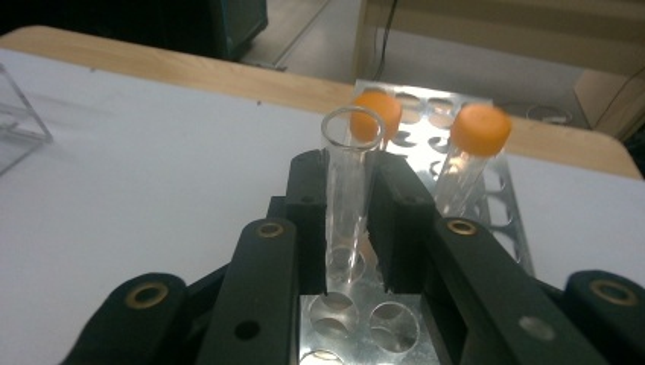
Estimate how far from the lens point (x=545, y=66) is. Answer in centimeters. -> Maybe 199.3 centimeters.
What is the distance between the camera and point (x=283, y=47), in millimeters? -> It's 1913 millimeters away.
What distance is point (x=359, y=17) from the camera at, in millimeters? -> Approximately 1417 millimeters.
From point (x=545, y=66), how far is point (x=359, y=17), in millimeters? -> Around 1325 millimeters.
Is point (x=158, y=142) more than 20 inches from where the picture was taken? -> Nope
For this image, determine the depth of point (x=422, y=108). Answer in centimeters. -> 22.9 centimeters.
